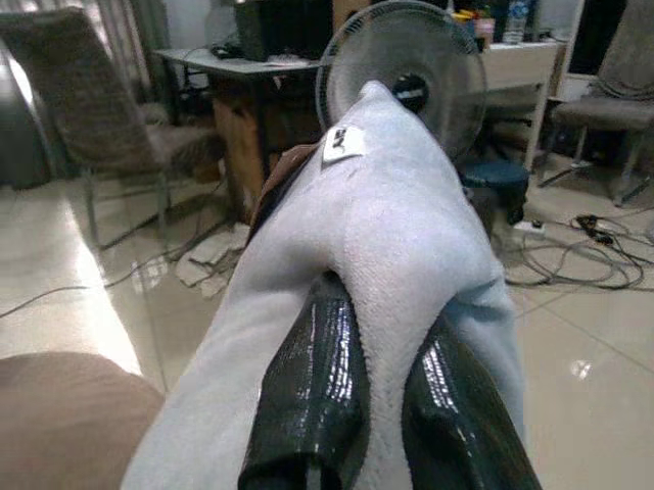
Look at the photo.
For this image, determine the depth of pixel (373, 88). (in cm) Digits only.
20.0
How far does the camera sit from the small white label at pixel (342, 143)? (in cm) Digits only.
15.3
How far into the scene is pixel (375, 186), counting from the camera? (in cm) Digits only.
10.1
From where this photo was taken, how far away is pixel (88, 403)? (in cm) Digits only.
52.3
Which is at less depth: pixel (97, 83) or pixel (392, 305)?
pixel (392, 305)
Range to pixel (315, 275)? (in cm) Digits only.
9.8
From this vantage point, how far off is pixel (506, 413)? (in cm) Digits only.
6.2
